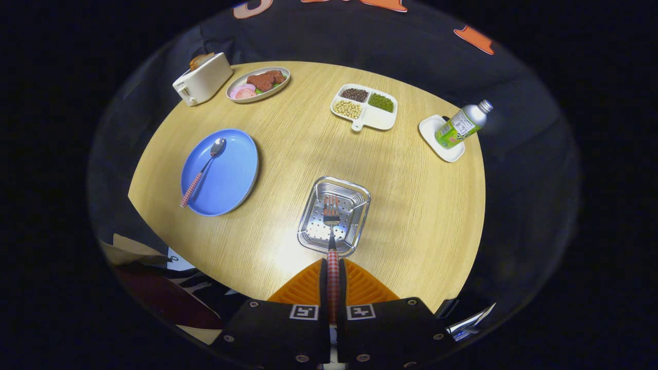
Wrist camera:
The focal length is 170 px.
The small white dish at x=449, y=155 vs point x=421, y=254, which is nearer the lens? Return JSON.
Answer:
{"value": "point x=421, y=254"}
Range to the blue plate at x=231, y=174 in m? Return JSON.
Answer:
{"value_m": 0.298}
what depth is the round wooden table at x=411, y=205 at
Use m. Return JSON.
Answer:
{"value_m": 0.309}
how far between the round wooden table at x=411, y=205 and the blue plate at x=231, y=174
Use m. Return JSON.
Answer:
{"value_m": 0.371}
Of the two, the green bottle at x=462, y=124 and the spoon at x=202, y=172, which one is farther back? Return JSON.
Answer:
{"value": "spoon"}
